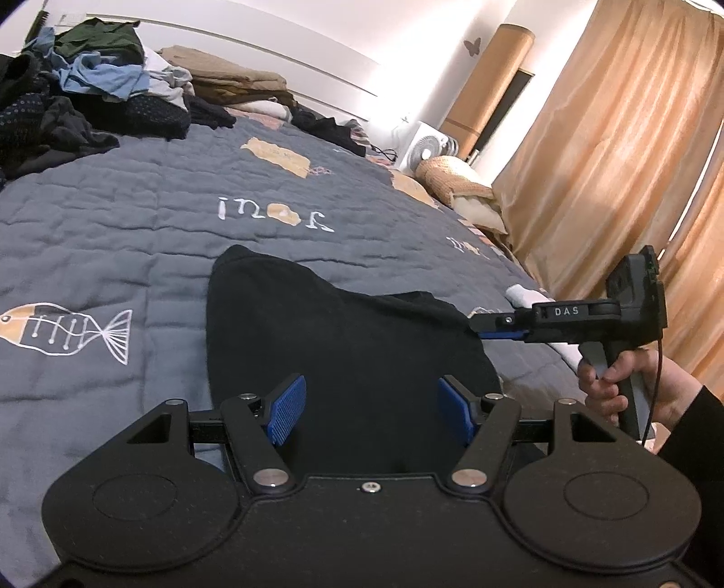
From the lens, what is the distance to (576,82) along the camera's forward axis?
129.8 cm

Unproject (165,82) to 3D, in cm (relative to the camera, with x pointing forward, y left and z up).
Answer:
(54.8, 47.6, 50.0)

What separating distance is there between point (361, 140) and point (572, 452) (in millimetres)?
1859

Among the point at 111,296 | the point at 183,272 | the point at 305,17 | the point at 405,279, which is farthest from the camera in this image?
the point at 305,17

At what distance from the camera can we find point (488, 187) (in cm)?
168.9

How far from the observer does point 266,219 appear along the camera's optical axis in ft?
1.521

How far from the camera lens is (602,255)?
128.3cm

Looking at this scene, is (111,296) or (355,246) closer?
(111,296)

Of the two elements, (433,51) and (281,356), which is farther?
(433,51)

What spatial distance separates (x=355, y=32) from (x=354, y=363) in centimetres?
191.1

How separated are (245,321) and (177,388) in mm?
73

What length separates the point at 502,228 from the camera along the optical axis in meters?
1.653

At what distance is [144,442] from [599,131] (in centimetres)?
192.0

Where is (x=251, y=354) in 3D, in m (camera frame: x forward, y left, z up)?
(0.224, 0.084, -0.038)

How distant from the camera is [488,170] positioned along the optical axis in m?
1.867

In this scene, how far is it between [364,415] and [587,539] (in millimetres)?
198

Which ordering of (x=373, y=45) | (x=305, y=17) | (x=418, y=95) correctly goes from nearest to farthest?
(x=305, y=17)
(x=373, y=45)
(x=418, y=95)

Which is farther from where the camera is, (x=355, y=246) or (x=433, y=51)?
(x=433, y=51)

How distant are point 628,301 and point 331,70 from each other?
5.985 feet

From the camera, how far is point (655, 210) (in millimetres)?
1037

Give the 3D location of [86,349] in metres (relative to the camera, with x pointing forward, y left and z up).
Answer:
(0.173, 0.202, -0.035)

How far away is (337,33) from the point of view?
1.387m

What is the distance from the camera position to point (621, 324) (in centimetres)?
23.8
